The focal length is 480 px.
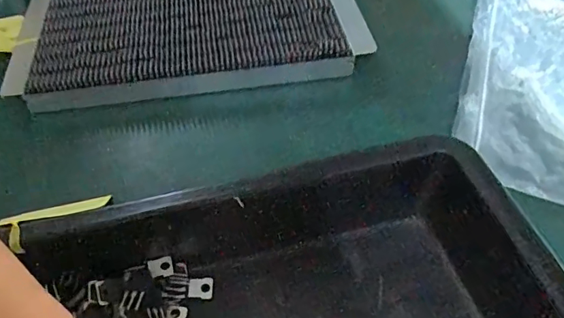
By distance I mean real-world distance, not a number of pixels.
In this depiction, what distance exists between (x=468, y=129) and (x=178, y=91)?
27.3cm

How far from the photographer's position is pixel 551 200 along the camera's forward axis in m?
0.40

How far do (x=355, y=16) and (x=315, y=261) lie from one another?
12.21 inches

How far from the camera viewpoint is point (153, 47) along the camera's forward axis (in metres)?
0.50

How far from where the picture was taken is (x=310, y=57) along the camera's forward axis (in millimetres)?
486

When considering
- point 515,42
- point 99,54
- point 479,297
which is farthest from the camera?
point 515,42

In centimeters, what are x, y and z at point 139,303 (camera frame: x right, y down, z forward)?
(-9.3, 9.3, 29.9)

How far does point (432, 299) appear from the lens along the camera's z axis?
33.4 cm

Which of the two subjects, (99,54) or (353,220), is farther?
(99,54)

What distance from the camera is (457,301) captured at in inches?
13.03

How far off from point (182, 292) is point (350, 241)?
125 mm

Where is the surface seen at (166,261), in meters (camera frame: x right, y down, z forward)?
(-0.081, 0.071, 0.324)

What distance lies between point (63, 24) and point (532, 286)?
0.52 meters

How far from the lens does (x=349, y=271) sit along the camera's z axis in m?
0.35

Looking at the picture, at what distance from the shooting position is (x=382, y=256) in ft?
1.15

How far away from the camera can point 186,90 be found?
48.5 cm

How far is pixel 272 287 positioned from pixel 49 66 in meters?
0.32

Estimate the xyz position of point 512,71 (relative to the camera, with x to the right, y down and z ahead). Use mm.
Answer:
(224, -85, 508)

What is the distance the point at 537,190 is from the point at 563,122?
9.9 centimetres

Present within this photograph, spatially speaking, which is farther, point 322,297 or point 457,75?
point 457,75

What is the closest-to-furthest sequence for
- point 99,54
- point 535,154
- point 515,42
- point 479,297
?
point 479,297 < point 535,154 < point 99,54 < point 515,42

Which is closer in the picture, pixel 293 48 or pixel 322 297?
pixel 322 297

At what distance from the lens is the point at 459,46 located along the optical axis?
550 mm
